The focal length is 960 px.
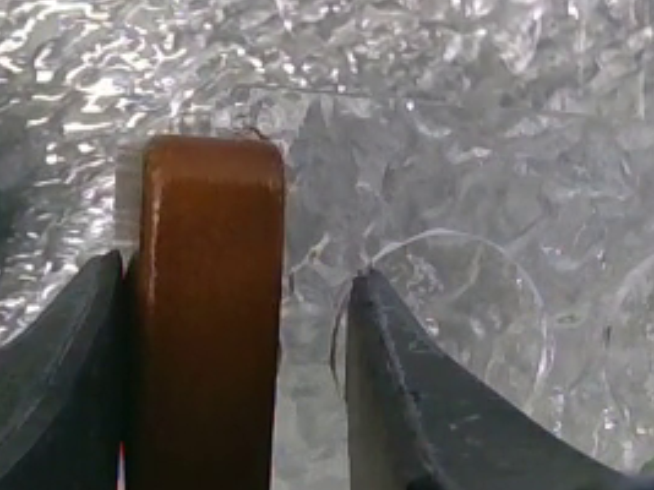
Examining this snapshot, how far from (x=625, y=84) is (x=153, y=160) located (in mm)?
187

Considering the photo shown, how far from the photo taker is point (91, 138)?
9.82 inches

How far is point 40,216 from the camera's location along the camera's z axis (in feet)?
0.819

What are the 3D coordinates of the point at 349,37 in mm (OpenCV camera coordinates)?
(6, -56, 258)

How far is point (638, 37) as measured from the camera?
27.1cm

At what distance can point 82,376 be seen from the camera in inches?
3.98

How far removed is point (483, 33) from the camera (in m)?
0.264

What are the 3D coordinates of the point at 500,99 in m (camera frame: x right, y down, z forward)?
(0.048, -0.041, 0.266)

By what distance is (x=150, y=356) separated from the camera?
123mm

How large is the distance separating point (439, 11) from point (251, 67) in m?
0.054

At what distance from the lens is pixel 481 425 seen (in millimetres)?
88

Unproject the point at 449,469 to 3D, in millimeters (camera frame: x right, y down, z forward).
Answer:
(9, 17, 75)

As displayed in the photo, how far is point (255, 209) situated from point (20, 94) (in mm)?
144

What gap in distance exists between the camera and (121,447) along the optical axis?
12.6 cm

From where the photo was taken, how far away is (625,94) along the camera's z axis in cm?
27.2
